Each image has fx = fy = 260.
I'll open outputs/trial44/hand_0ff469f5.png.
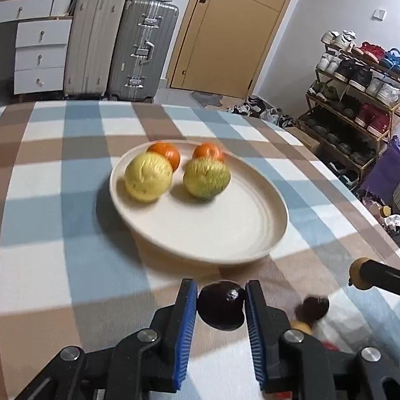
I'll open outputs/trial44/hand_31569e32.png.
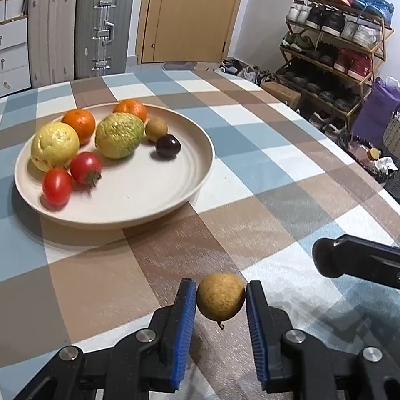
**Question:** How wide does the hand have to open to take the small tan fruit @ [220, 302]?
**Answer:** around 0.9 in

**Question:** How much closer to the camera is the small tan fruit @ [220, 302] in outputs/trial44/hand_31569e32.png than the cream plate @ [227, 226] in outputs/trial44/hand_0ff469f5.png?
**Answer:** 6.2 in

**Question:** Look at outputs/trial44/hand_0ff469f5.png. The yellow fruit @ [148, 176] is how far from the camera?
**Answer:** around 9.1 in

